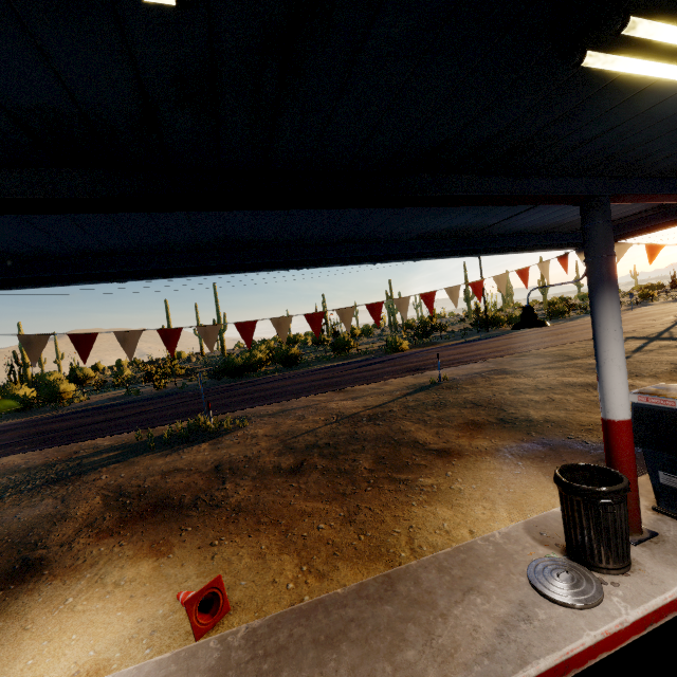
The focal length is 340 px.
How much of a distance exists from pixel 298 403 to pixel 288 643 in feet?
31.3

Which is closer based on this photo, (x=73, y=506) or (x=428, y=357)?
(x=73, y=506)

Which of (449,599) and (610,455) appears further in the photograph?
(610,455)

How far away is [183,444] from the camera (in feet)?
31.7

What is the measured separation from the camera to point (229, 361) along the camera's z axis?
2306 cm

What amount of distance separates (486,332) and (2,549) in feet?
104

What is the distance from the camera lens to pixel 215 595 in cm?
376

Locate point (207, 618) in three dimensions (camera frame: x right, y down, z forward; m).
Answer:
(-1.41, 3.01, 3.64)

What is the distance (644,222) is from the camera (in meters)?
6.11

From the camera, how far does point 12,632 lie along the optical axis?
386 centimetres

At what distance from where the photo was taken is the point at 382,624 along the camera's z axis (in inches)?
126

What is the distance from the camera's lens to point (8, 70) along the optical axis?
1453mm

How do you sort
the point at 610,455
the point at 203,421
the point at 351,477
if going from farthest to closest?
1. the point at 203,421
2. the point at 351,477
3. the point at 610,455

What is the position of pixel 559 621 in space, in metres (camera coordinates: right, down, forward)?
(1.95, 2.50, 3.00)

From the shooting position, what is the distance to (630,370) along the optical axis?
36.9ft

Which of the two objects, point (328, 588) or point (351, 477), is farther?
point (351, 477)

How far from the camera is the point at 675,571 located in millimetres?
3357

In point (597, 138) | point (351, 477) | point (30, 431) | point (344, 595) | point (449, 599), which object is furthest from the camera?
point (30, 431)

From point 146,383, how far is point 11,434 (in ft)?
44.2

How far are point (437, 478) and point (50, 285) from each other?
6.54 metres

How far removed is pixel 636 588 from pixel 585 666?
0.98 metres

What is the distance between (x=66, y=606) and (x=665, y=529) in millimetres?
7227

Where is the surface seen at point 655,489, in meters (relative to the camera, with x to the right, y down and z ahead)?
(4.01, 1.91, 4.28)
